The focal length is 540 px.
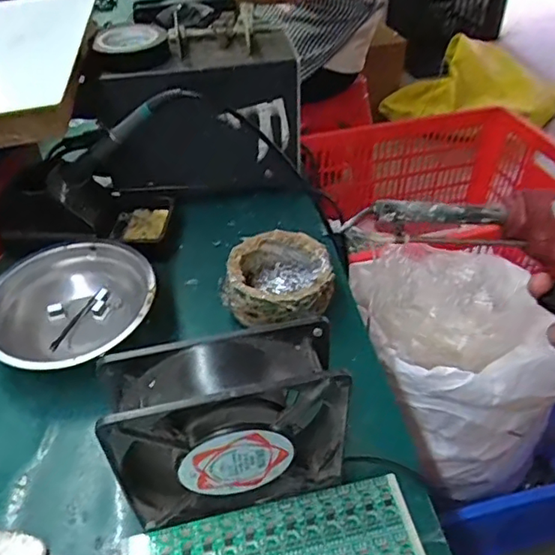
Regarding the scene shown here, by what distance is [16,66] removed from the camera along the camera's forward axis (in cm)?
41.5

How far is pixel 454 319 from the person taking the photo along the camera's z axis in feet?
2.724

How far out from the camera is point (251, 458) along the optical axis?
0.937ft

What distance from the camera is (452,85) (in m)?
2.243

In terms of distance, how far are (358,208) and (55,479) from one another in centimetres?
132.3

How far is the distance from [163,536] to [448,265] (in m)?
0.690

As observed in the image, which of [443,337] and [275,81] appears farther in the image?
[443,337]

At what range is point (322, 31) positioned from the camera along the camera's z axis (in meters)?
1.120

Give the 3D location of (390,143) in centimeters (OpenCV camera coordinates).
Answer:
(29.5, -35.0, 141.7)

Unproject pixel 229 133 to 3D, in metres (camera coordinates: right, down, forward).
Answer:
(-0.045, -0.134, 0.507)

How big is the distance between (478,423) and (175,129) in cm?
56.5

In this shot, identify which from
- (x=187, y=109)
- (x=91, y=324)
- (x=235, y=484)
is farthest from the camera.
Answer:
(x=187, y=109)

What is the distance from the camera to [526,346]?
0.780 metres

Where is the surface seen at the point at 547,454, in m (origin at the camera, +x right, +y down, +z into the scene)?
(0.552, 0.362, 1.106)

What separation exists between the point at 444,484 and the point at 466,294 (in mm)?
303

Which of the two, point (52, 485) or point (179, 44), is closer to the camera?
point (52, 485)

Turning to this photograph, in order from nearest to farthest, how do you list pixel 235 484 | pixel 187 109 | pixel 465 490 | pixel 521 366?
pixel 235 484
pixel 187 109
pixel 521 366
pixel 465 490

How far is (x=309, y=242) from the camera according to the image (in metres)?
0.452

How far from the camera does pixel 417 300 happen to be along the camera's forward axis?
2.878 ft

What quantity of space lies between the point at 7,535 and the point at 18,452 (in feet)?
0.190

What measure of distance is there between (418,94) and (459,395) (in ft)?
7.087

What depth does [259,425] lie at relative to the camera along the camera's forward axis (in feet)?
0.884
